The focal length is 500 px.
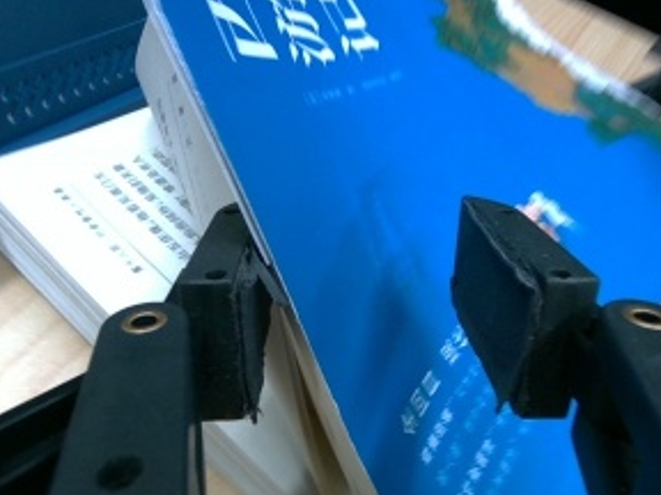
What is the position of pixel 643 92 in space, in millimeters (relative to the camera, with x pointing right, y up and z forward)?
(161, 79, 254)

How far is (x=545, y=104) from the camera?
214 millimetres

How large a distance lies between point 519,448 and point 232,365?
3.08 inches

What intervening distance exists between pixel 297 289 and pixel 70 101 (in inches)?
5.49

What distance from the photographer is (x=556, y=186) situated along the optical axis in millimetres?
184

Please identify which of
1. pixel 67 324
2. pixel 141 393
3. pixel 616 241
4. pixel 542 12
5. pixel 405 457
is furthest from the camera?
pixel 542 12

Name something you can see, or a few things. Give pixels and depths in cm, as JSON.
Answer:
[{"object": "white pages", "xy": [74, 207], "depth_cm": 14.3}]

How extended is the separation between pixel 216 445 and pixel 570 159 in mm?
166

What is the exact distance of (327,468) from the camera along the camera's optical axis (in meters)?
0.112

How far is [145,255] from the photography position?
5.51 inches

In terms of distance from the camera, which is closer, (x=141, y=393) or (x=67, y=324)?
(x=141, y=393)

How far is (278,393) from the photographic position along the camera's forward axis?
0.389ft

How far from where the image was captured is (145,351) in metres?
0.066

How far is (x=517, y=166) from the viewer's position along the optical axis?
0.182 meters

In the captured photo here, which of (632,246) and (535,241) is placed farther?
(632,246)

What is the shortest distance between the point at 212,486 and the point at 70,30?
0.497 ft

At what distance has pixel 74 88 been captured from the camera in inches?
7.18

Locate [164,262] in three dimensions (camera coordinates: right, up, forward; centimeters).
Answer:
(-4.7, -0.4, 14.0)
